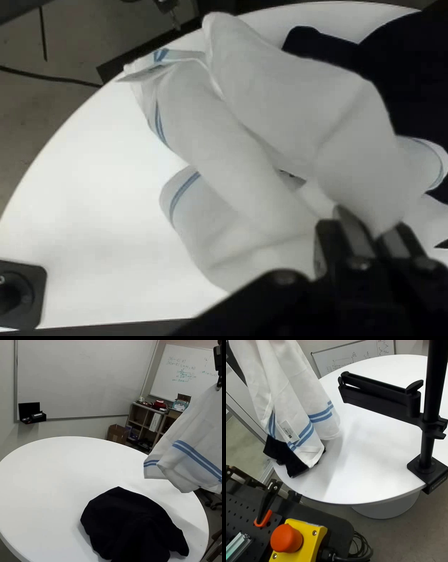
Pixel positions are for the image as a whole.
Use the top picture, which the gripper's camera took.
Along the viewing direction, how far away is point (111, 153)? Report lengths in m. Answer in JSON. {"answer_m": 0.644}
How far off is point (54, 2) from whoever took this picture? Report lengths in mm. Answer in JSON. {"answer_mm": 1352}
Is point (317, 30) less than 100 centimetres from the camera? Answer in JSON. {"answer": true}
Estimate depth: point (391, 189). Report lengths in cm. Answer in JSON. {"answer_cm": 15.6}
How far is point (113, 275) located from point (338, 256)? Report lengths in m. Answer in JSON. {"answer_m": 0.547}
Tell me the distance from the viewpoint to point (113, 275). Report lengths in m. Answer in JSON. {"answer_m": 0.650}
